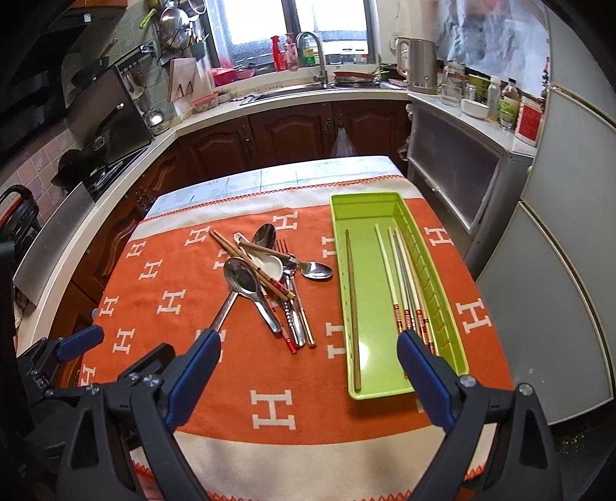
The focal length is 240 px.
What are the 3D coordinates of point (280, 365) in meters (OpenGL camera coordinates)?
(-0.032, -0.113, -0.250)

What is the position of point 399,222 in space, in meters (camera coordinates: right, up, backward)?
(0.147, 0.070, -0.363)

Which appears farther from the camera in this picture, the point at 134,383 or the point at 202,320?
the point at 202,320

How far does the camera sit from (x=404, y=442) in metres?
0.174

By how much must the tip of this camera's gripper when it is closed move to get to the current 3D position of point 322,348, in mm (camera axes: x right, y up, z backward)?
(14, -58, -128)

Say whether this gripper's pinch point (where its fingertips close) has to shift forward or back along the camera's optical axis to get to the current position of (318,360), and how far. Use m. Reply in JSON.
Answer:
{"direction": "forward", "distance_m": 0.119}

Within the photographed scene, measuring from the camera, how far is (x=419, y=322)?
25.3 centimetres

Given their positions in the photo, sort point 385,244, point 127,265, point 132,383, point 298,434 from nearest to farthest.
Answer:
point 132,383, point 298,434, point 385,244, point 127,265

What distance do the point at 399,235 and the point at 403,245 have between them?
0.021 metres

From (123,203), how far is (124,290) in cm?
36.8

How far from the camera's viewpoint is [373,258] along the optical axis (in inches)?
13.01

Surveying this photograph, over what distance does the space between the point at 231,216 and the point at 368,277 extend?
29.1cm

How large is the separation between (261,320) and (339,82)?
1.226 metres

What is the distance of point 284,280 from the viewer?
0.320 metres

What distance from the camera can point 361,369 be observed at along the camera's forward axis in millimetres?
234

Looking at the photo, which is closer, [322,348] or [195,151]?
[322,348]

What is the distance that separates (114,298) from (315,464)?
1.453ft

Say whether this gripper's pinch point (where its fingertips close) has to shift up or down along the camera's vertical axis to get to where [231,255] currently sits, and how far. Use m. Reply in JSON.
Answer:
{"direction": "up", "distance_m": 0.052}

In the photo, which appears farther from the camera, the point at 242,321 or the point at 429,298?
the point at 242,321

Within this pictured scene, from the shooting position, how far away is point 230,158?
98.4 cm

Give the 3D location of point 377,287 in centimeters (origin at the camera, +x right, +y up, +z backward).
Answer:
(8.9, -2.9, -29.8)

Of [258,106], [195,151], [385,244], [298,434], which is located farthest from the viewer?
[195,151]

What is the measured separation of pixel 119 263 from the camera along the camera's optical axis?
15.98 inches

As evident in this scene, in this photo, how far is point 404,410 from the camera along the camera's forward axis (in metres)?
0.197

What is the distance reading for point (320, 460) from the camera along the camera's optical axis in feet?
0.574

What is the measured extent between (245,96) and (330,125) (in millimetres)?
575

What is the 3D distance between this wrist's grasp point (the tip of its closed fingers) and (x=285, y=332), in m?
0.151
